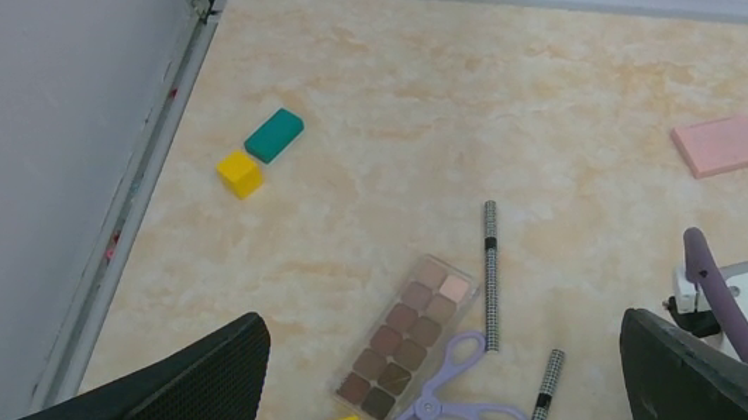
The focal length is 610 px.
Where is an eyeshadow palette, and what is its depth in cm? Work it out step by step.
Location: (395, 361)
Edge pixels: (379, 319), (440, 364)
Size in pixels = sqrt((440 - 379)^2 + (364 - 319)^2) = 76 px
Real size: about 5.7 cm
Depth = focal length * real size / size in pixels = 610 * 5.7 / 76 = 45.8 cm
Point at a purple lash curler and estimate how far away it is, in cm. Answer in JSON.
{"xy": [427, 408], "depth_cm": 41.3}
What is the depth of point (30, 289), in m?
0.461
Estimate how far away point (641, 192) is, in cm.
52.1
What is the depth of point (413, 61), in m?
0.593
